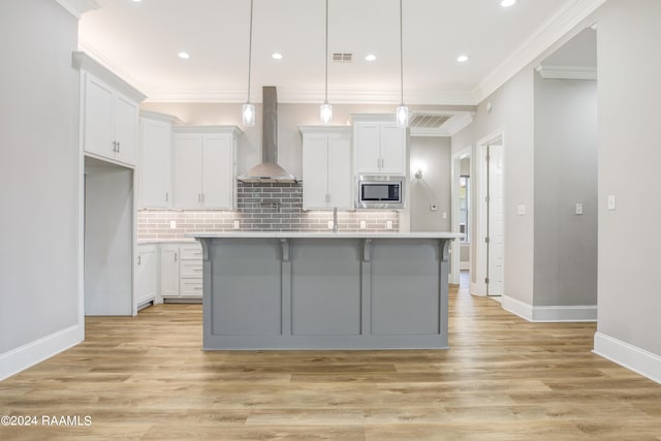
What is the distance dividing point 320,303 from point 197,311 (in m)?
2.20

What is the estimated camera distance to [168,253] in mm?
4832

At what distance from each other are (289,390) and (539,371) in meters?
1.81

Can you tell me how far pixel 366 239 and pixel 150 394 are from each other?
185 cm

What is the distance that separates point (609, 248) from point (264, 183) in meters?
4.19

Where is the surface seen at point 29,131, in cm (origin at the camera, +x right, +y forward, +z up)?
(-223, 257, 66)

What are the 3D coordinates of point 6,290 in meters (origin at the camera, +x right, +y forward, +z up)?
(-2.22, 2.38, -0.48)

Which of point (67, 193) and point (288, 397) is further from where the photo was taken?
point (67, 193)

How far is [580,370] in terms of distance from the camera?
255 cm

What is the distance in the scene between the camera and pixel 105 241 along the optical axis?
13.3 feet

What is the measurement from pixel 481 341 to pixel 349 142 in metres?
3.19

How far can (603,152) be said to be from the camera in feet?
9.42

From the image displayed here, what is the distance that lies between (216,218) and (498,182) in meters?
4.33

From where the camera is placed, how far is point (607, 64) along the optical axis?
2809 millimetres

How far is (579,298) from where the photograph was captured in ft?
12.8

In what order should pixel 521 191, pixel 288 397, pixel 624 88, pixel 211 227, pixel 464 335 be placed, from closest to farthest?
pixel 288 397, pixel 624 88, pixel 464 335, pixel 521 191, pixel 211 227

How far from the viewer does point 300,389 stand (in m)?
2.22

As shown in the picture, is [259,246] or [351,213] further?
[351,213]

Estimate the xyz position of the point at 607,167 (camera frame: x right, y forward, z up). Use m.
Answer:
(2.25, 2.82, 0.43)

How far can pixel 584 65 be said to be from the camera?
3.78 m

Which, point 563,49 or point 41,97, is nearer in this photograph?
point 41,97

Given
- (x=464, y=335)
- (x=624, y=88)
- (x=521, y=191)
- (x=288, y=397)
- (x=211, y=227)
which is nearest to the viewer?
(x=288, y=397)

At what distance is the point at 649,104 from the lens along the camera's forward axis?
8.05ft
